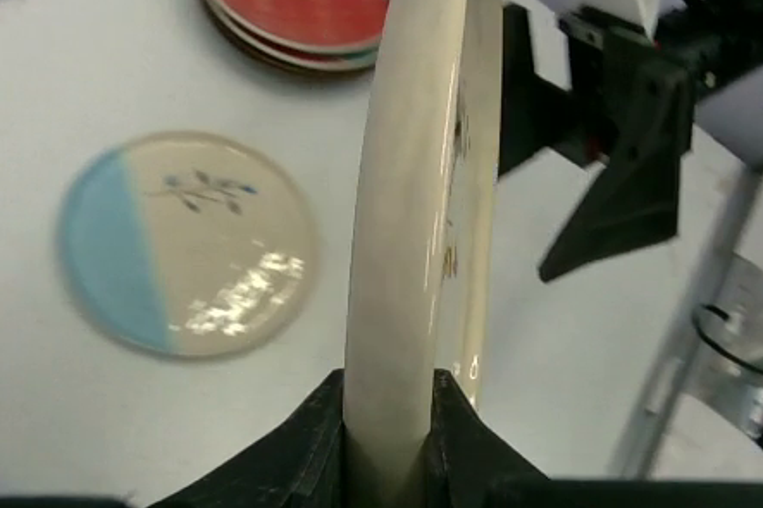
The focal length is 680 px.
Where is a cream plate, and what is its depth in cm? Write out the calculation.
Location: (186, 233)
Edges: (59, 244), (317, 244)
Apparent size = 317 - 59 = 258 px
Actual size ≈ 20.7 cm
Distance from the camera = focal length × actual size / apparent size = 680 × 20.7 / 258 = 54.6 cm
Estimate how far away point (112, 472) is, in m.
0.484
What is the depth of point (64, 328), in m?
0.508
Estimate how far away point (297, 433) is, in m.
0.104
